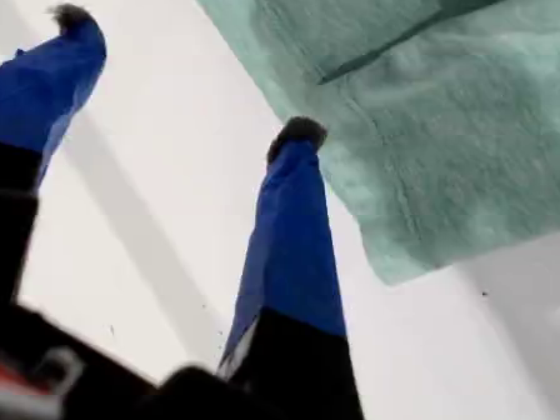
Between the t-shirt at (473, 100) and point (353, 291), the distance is 0.092 m.
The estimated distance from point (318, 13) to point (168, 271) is 0.155 m.
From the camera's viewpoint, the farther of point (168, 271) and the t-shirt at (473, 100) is point (168, 271).
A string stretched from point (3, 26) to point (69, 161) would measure 0.069 m.
